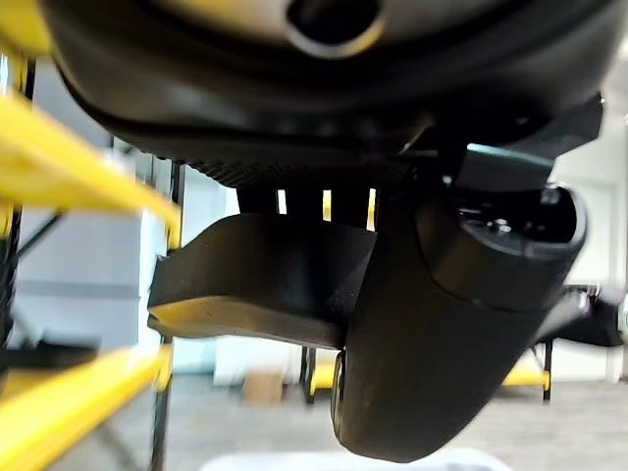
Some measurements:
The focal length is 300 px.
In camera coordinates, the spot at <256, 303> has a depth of 4.0 inches.
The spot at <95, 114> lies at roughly 2.2 inches from the camera.
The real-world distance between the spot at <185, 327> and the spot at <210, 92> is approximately 3.9 inches.
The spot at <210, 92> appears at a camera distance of 2.0 inches.
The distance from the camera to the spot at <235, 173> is 3.3 inches.
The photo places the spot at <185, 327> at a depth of 4.8 inches.
